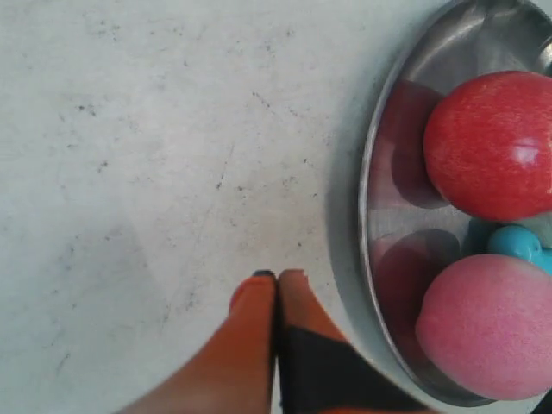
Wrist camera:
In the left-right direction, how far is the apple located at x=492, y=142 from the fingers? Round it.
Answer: 11 cm to the right
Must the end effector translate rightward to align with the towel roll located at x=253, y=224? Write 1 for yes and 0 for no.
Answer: towel roll not visible
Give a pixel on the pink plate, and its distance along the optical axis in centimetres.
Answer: not in frame
